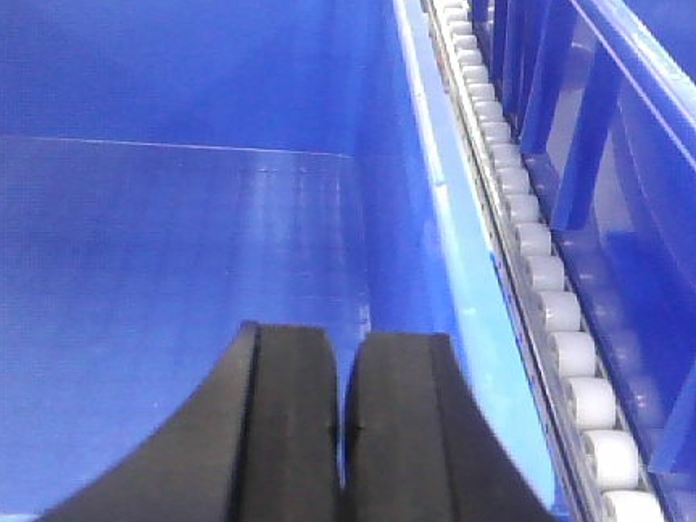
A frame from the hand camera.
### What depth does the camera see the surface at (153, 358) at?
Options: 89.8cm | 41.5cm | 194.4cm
41.5cm

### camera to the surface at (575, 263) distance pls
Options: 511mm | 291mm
511mm

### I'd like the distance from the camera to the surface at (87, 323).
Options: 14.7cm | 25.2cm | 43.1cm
43.1cm

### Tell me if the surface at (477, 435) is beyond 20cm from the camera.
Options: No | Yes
No

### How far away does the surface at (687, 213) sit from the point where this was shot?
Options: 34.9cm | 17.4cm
34.9cm

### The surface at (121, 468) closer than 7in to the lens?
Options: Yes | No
Yes

